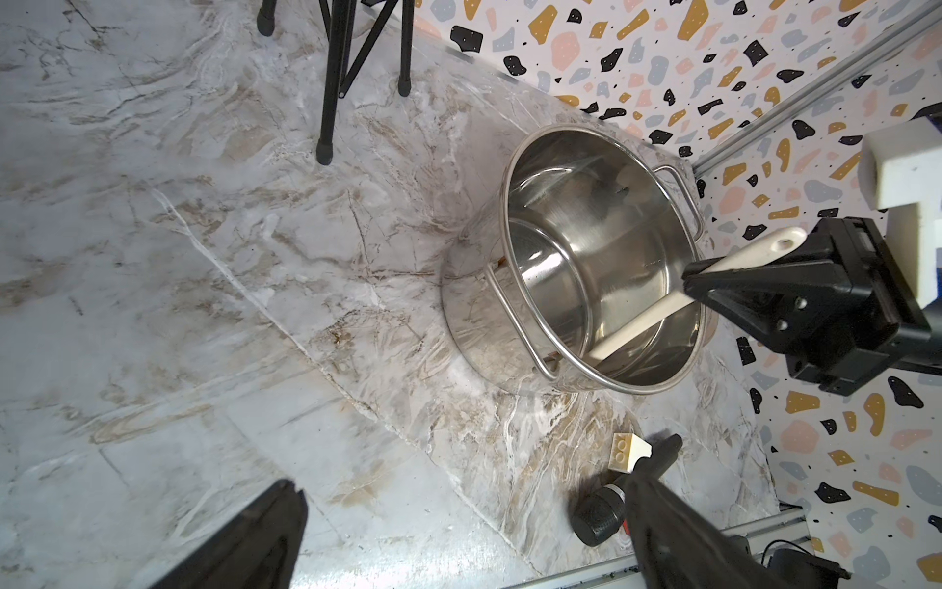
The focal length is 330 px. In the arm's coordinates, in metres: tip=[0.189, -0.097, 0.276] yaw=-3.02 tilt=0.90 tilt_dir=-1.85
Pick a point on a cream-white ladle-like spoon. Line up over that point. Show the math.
Cream-white ladle-like spoon: pixel (786, 238)
Where the gripper would land: (344, 449)
Error right in the image ~ 0.213 m
Error up in the image ~ 0.121 m
Image right, in the arm's axes = (cos(yaw), sin(yaw)) = (cos(-3.02), sin(-3.02)) = (-0.993, -0.121)
Image up, in the arm's axes = (-sin(yaw), cos(yaw)) = (0.121, -0.993)
Move = error right * image right + error up * image up = 0.213 * (-0.993, -0.121) + 0.121 * (0.121, -0.993) = (-0.197, -0.146) m
Goal = tip + move = (0.189, -0.097) + (-0.197, -0.146) = (-0.008, -0.243) m
Distance to move = sqrt((-0.197)**2 + (-0.146)**2) = 0.245 m
Lined up before the move (within 0.02 m)? 0.245 >= 0.02, so no
